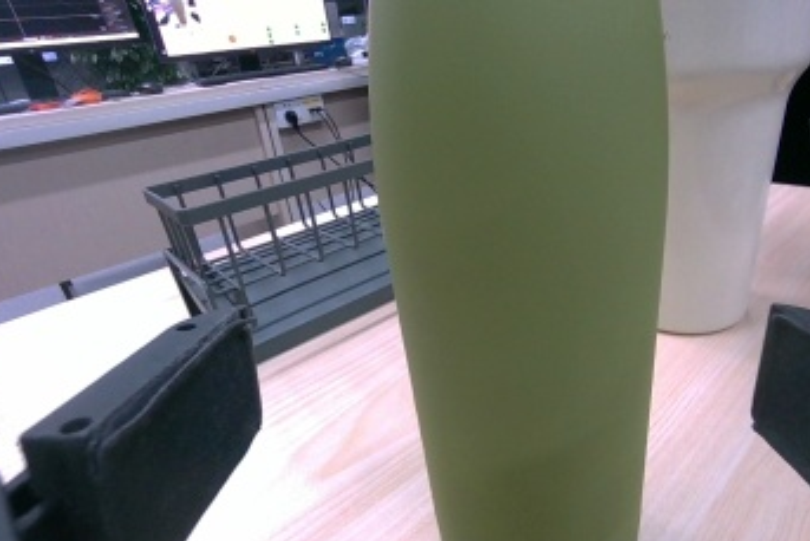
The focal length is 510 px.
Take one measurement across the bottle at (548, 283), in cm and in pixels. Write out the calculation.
Actual span ≈ 6.0 cm
Opposite edges: (395, 283), (660, 283)
Span in pixels = 660 - 395 = 265 px
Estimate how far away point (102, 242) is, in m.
1.433
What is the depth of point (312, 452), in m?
0.243
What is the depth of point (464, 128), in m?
0.092
